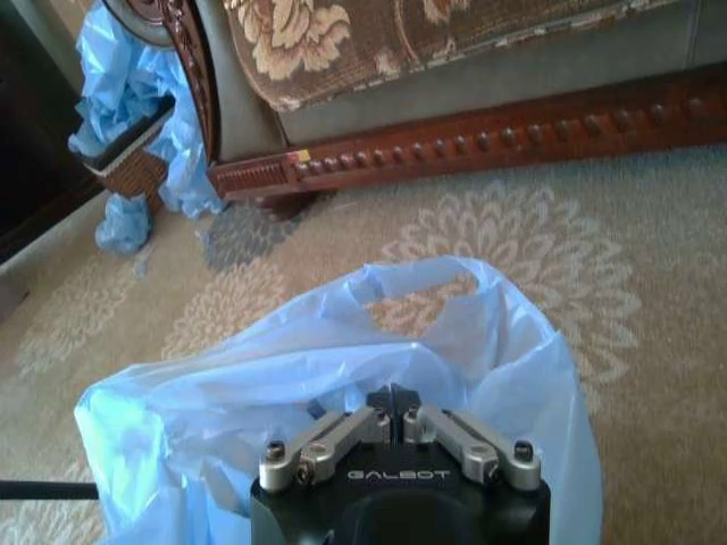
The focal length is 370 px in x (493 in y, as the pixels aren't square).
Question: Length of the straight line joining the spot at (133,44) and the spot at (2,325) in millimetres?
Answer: 832

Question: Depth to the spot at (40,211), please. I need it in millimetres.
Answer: 1647

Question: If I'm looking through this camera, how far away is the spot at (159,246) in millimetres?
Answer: 1152

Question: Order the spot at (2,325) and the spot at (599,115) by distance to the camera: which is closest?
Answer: spot at (599,115)

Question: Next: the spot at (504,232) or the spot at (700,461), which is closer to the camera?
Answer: spot at (700,461)

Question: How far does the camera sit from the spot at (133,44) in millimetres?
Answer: 1172

